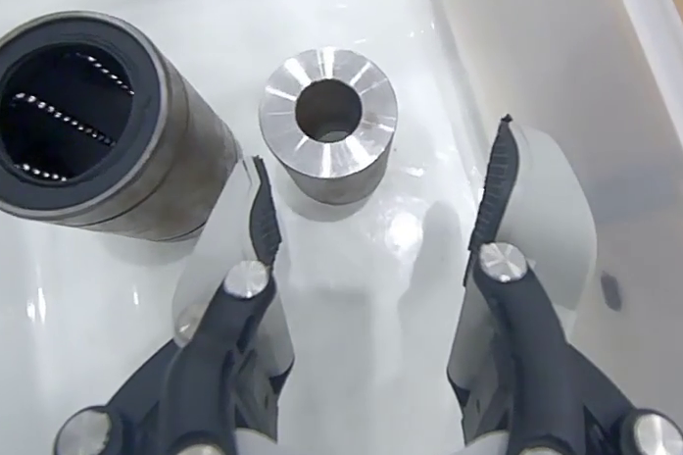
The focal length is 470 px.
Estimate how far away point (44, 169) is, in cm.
11.8
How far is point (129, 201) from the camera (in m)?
0.110
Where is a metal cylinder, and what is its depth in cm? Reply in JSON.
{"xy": [327, 108], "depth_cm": 13.6}
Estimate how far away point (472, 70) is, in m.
0.186
